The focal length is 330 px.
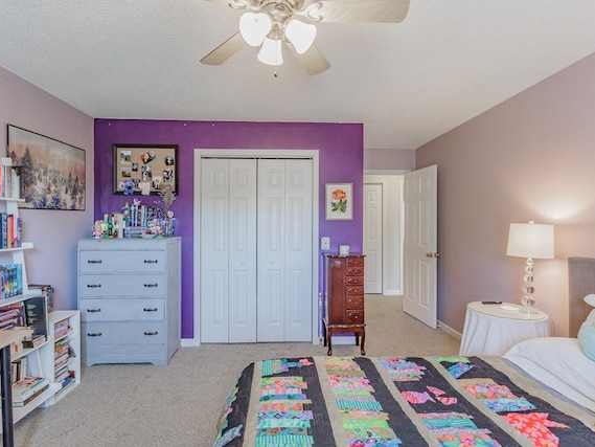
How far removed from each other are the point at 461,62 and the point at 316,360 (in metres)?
2.16

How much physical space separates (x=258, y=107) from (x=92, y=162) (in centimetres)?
187

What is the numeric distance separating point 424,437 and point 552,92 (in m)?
2.60

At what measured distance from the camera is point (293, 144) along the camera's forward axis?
3.57 m

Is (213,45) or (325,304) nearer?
(213,45)

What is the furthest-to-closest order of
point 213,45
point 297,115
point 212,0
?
1. point 297,115
2. point 213,45
3. point 212,0

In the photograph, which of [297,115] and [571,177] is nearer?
[571,177]

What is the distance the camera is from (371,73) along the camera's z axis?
7.90ft

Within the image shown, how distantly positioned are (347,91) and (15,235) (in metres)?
2.65

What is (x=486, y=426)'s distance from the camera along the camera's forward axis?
1200 mm

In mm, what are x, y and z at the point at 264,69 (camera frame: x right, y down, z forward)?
(-243, -1112, 2352)

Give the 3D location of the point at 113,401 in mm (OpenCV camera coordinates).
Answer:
(-1375, 1328, 2414)

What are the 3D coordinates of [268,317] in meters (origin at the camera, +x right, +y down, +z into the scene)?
(-0.32, 1.03, 3.57)

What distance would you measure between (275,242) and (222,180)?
892 millimetres

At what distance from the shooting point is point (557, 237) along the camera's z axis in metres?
2.43

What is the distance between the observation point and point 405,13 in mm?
1302

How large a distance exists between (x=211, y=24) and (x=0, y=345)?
198cm

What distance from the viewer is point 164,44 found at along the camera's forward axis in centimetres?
201

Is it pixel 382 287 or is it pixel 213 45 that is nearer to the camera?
pixel 213 45

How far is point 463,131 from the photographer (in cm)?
362

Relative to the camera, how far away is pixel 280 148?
140 inches

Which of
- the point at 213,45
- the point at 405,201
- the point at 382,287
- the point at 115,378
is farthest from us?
the point at 382,287

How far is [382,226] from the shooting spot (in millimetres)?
6039
